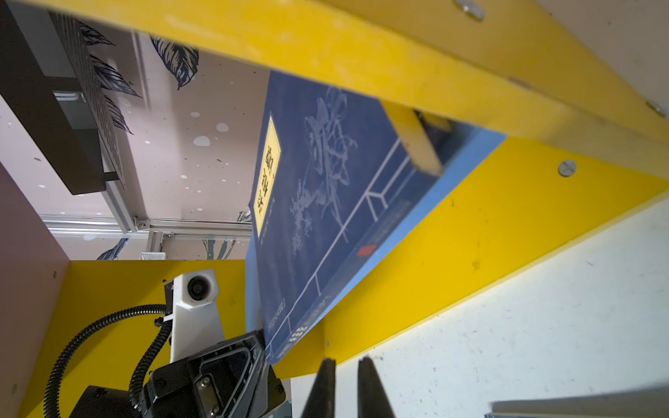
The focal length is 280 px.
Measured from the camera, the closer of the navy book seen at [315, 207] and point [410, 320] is the navy book seen at [315, 207].
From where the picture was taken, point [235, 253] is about 35.1 inches away.
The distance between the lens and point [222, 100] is 20.1 inches.
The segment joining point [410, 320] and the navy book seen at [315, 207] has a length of 8.6 inches.
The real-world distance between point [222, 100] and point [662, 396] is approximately 23.2 inches.
